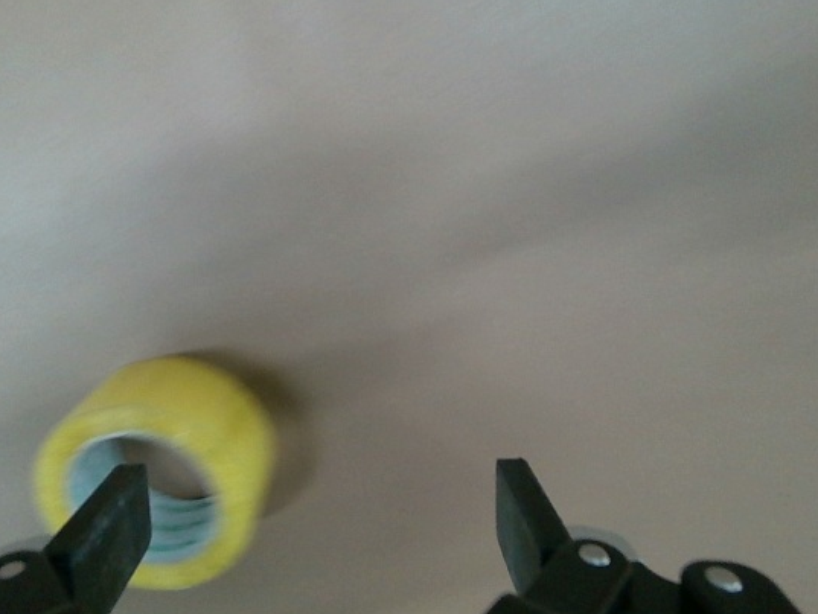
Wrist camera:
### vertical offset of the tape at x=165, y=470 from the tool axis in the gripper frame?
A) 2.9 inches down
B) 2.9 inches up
A) 2.9 inches down

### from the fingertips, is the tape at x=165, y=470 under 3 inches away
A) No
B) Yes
A) No

